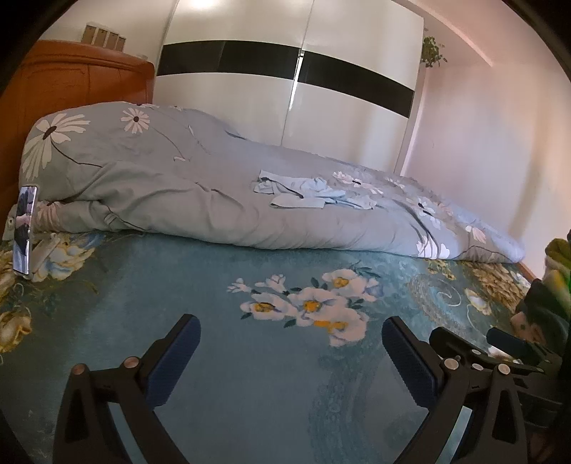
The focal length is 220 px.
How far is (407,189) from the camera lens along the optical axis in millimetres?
982

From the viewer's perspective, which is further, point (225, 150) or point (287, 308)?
point (225, 150)

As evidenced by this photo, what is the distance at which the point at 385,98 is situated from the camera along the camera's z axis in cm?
132.6

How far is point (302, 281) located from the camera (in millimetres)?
325

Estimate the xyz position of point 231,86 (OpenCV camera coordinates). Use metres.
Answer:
(-0.399, -1.146, 1.174)

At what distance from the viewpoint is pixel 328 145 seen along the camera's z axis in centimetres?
153.6

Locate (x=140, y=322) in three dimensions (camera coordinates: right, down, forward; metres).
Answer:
(-0.172, 0.084, 0.202)

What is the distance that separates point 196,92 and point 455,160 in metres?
2.776

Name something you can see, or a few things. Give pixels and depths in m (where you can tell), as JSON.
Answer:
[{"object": "wardrobe", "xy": [286, 89], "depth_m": 1.250}, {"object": "bed", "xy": [250, 393], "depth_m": 0.169}, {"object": "quilt", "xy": [178, 193], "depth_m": 0.336}, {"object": "crumpled blue garment", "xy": [303, 195], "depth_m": 0.491}, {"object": "headboard", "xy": [71, 86]}]

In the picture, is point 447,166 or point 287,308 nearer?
point 287,308

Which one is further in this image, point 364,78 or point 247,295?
point 364,78

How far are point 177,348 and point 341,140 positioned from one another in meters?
1.764

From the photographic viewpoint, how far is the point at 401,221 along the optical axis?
0.497m

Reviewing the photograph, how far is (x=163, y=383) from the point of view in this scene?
0.199ft

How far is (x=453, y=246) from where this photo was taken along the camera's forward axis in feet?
1.515

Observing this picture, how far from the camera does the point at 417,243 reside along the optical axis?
45.2cm

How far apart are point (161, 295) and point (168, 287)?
1.7cm

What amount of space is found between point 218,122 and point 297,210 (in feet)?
3.516
